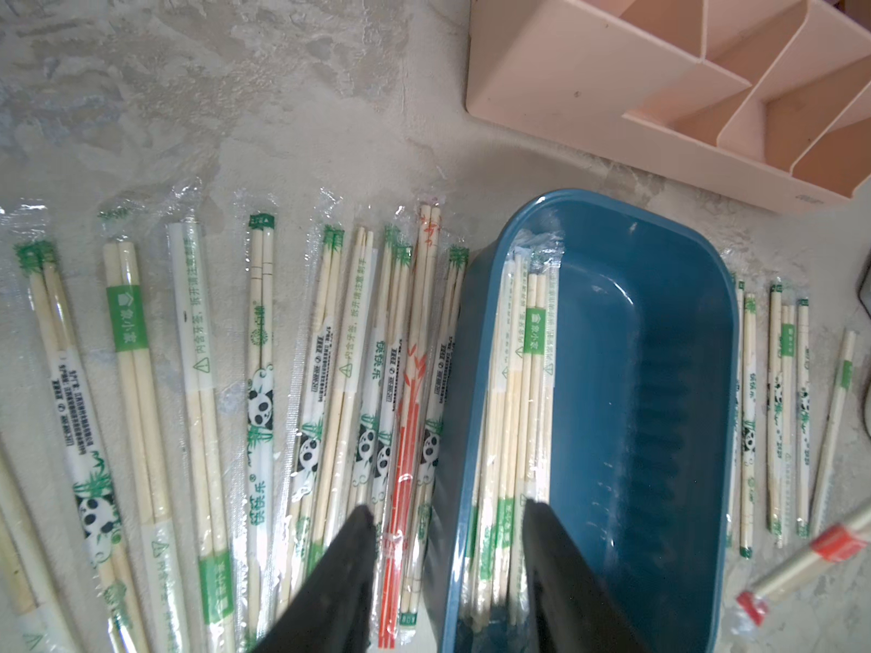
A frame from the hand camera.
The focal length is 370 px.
Q: Which way in the image should the gripper move, vertically, to back off from the peach organizer at column 728, row 112? Reply with up or down.
A: down
Q: Left or right: which lateral move takes the gripper away from the dark teal storage box at column 649, row 309?
A: left
Q: Must the gripper travel right to line up horizontally with the peach organizer at column 728, row 112, which stays where it is?
A: yes
Q: In image coordinates, must the dark teal storage box at column 649, row 309 move up or down to reach the peach organizer at column 728, row 112?
A: up
Q: Does a 10 cm forward stroke of the gripper carry the fingertips past the peach organizer at column 728, row 112?
A: no
